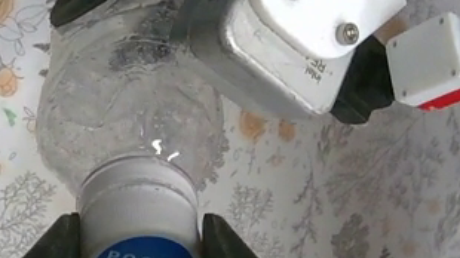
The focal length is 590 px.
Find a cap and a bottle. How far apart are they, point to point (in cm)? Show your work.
Cap: pixel (137, 206), depth: about 13.8 cm
Bottle: pixel (129, 122), depth: about 16.4 cm
Gap in the image plane: about 2.2 cm
Depth gap = 16.4 - 13.8 = 2.6 cm
Straight-line distance = sqrt(gap in the image plane^2 + depth gap^2) = sqrt(2.2^2 + 2.6^2) = 3.4 cm
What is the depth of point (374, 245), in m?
0.576
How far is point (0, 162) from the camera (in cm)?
39.1
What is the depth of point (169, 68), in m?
0.174
